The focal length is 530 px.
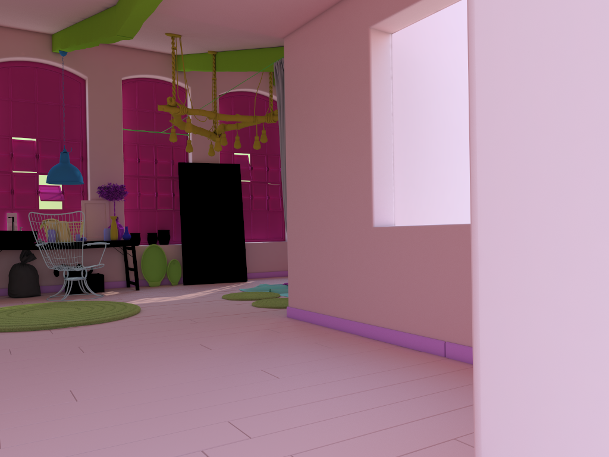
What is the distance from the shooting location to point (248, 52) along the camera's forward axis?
23.0 ft

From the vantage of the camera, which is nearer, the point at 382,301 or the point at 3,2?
the point at 382,301

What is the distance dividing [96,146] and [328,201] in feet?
18.1

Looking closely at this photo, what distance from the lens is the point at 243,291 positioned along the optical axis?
813cm

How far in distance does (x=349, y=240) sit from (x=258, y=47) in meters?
3.29

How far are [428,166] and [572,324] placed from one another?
4.34 meters

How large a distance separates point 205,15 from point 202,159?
4.99 meters

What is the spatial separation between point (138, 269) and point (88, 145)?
2240mm

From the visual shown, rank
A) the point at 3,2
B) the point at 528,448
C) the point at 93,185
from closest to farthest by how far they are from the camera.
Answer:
1. the point at 528,448
2. the point at 3,2
3. the point at 93,185

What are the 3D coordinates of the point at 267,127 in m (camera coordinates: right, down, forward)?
(-0.75, -2.19, 10.77)

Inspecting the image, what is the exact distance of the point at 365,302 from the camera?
4450 millimetres

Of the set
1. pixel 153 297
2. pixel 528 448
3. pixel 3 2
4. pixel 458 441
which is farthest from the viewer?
pixel 153 297

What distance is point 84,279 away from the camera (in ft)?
25.0

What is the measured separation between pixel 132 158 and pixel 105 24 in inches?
177

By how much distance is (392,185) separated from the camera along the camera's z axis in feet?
14.7

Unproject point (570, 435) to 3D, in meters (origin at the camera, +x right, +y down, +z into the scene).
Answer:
(0.30, 0.23, 0.60)

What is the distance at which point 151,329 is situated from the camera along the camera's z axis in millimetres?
4931

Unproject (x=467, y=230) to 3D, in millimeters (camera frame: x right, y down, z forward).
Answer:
(1084, -27, 3515)

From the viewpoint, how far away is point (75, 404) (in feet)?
9.19

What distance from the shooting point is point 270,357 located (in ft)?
12.4

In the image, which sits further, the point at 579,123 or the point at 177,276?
the point at 177,276

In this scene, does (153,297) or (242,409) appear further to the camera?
(153,297)

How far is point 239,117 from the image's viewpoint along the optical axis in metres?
6.88
